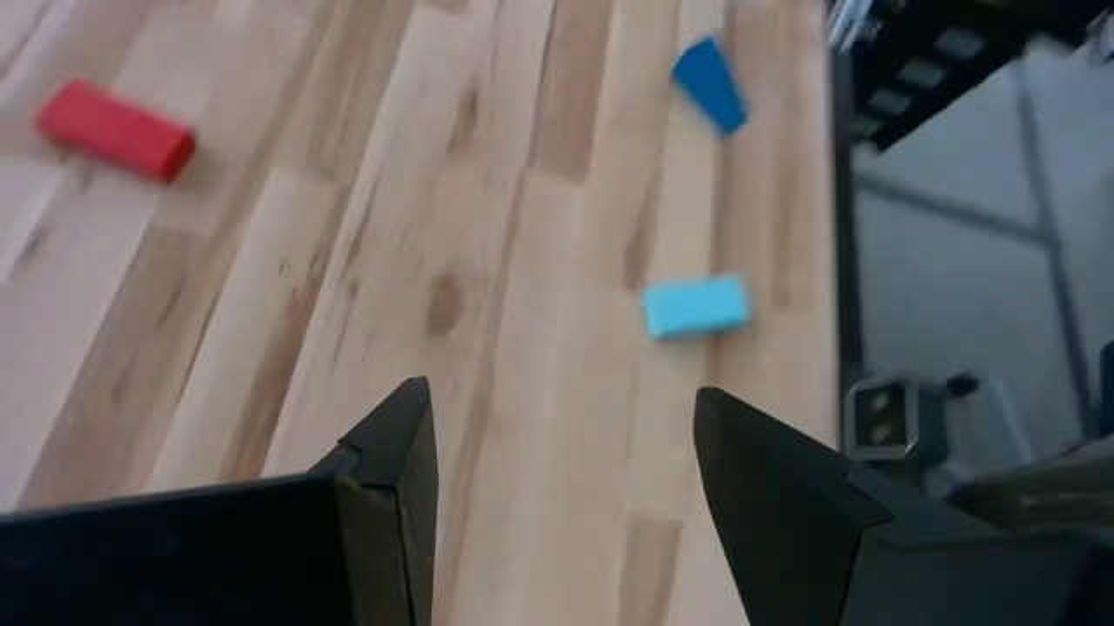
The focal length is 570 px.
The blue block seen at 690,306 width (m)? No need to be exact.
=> About 0.03 m
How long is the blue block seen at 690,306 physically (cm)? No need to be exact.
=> About 6 cm
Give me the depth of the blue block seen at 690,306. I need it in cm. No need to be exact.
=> About 33 cm
